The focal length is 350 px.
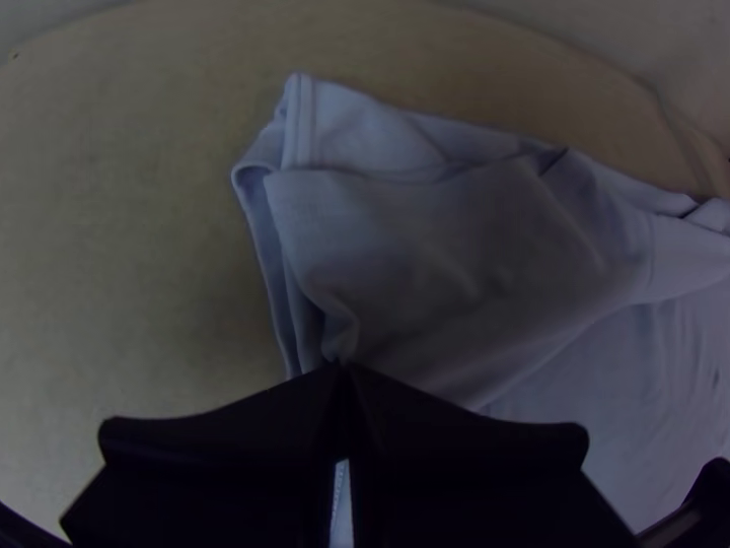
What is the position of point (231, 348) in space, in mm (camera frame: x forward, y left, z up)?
(122, 49, -28)

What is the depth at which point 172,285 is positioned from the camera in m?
0.12

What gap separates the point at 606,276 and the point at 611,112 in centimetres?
25.0

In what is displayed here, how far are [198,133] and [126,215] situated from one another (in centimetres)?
5.4

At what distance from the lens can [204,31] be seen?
18.1 cm

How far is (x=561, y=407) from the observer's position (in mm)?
141

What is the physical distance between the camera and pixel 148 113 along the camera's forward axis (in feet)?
0.49

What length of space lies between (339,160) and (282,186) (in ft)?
0.09

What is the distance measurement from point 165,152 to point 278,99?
0.214ft

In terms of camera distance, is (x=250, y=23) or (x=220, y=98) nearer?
(x=220, y=98)

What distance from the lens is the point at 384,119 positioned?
0.15 m

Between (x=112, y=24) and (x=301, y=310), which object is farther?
(x=112, y=24)

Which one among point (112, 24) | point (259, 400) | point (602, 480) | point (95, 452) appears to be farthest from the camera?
point (112, 24)

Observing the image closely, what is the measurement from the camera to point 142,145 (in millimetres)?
142

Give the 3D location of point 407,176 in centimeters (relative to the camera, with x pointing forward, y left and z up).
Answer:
(14.9, -1.9, 4.3)

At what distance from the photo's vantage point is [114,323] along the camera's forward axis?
0.373ft

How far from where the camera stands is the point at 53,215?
12.0 centimetres

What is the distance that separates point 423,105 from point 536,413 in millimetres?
176

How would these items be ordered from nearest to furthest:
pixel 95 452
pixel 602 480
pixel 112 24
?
1. pixel 95 452
2. pixel 602 480
3. pixel 112 24

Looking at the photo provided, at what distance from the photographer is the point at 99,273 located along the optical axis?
118 millimetres

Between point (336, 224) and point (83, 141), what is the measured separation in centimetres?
15.3

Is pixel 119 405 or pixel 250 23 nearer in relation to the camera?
pixel 119 405

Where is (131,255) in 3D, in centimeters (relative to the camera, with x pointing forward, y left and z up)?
(12.4, 9.8, 0.8)
